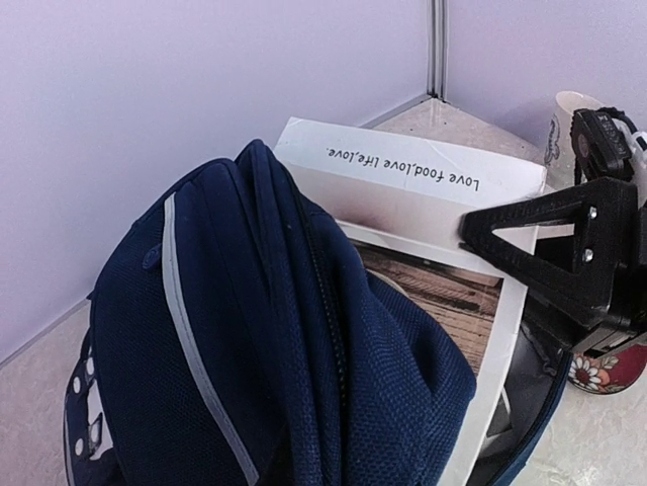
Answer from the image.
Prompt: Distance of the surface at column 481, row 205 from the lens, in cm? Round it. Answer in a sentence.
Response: In this image, the depth of the surface at column 481, row 205 is roughly 17 cm.

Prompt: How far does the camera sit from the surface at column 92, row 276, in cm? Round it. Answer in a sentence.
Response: The estimated depth of the surface at column 92, row 276 from the camera is 48 cm.

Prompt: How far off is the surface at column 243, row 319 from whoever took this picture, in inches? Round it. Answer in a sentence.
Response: The surface at column 243, row 319 appears at a camera distance of 4 in.

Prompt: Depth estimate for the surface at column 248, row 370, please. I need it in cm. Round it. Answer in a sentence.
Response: From the lens, the surface at column 248, row 370 is about 10 cm away.

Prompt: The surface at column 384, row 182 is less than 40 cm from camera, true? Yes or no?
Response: Yes.

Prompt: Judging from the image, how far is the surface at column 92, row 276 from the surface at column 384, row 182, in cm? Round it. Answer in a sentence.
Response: A string stretched from the surface at column 92, row 276 to the surface at column 384, row 182 would measure 50 cm.

